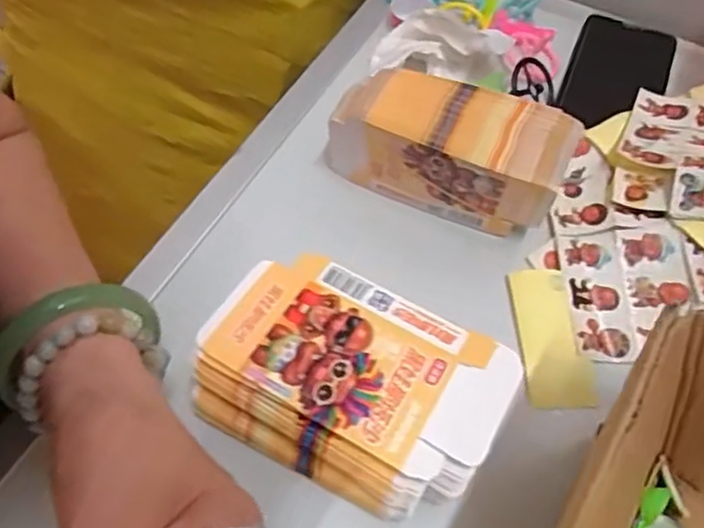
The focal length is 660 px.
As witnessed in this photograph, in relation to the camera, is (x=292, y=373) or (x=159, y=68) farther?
(x=159, y=68)

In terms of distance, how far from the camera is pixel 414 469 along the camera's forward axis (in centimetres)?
30.1

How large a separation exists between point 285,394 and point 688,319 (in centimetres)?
17.9

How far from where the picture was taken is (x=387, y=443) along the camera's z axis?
30.4cm

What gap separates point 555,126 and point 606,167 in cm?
9.5

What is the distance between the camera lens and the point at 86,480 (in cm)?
22.8

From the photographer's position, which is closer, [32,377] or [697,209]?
[32,377]

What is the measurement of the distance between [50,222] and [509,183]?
254 mm

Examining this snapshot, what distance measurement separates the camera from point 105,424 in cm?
24.1

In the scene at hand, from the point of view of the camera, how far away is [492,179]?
38.4cm

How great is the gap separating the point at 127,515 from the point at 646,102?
0.442 meters

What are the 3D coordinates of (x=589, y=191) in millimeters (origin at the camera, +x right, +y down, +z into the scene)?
(167, -51, 461)

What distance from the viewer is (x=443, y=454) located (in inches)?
12.15

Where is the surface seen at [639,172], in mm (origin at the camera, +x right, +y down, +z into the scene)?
(194, -62, 440)

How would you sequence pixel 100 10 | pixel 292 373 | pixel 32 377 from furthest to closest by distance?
pixel 100 10 > pixel 292 373 > pixel 32 377

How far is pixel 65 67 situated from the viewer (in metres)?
0.826

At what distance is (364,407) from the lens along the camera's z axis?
1.031 feet

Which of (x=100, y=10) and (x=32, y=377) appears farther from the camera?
(x=100, y=10)

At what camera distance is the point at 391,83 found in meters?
0.407

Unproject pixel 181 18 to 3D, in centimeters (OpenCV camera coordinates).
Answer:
(-17.2, -24.7, 64.8)

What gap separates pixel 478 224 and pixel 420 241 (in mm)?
42

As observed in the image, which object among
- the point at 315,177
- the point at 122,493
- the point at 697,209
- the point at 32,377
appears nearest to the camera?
the point at 122,493

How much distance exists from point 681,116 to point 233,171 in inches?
12.84
